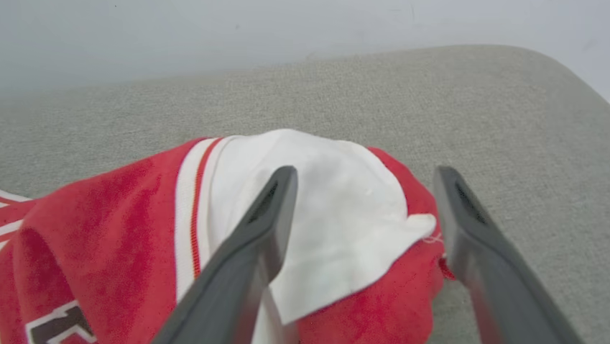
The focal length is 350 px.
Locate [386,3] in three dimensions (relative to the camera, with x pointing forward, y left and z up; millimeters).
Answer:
(438, -104, 220)

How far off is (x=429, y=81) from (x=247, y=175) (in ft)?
0.678

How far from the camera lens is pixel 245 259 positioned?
0.263ft

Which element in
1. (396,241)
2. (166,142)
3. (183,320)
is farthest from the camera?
(166,142)

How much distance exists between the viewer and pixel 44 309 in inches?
5.54

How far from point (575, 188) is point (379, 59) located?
0.657 feet

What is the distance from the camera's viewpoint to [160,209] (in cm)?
15.1

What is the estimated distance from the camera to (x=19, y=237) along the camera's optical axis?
5.59 inches

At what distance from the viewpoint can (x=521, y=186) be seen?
0.205m

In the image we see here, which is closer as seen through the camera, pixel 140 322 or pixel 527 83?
pixel 140 322

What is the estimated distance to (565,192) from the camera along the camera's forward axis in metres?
0.200

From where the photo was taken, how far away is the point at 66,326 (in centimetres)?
14.2

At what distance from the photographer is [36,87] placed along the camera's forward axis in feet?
1.640

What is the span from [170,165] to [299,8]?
34.8 cm

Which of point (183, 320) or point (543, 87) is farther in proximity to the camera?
point (543, 87)

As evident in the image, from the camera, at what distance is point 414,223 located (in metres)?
0.139

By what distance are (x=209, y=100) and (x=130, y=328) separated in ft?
0.647

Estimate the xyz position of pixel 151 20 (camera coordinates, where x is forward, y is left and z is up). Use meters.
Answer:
(0.442, 0.182, 0.182)

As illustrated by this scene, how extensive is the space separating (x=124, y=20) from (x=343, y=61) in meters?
0.282

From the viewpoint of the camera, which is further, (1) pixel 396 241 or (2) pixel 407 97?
(2) pixel 407 97

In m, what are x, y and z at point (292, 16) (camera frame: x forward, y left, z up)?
(0.446, 0.016, 0.198)

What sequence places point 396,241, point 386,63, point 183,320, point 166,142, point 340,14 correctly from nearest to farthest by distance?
1. point 183,320
2. point 396,241
3. point 166,142
4. point 386,63
5. point 340,14

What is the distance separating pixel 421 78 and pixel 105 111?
0.263 meters
